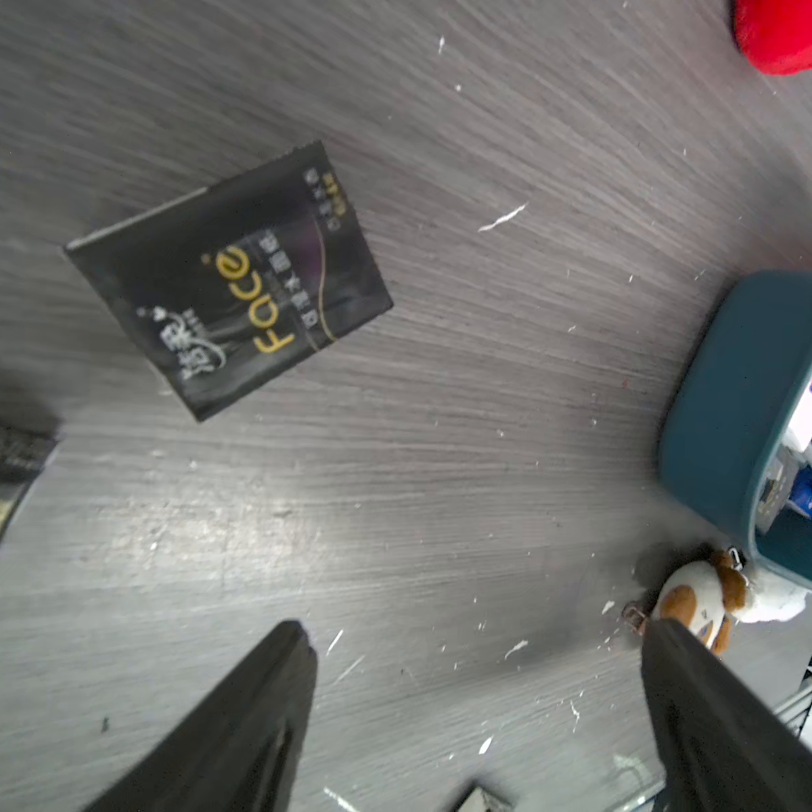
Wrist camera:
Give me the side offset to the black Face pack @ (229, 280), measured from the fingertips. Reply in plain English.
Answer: Laterally, the black Face pack @ (229, 280) lies away from the gripper tips by 6 centimetres to the left.
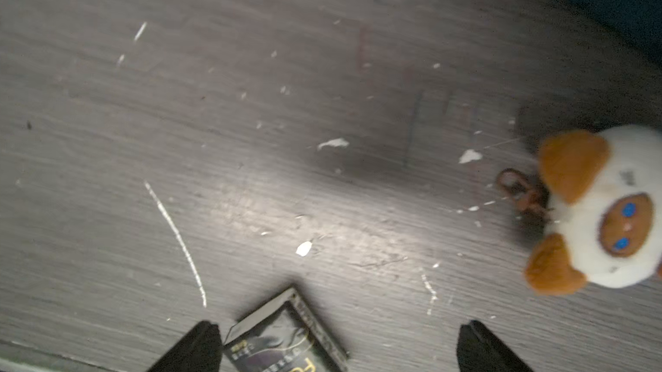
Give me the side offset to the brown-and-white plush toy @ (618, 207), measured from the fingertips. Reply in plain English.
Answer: Laterally, the brown-and-white plush toy @ (618, 207) lies away from the gripper tips by 11 centimetres to the right.
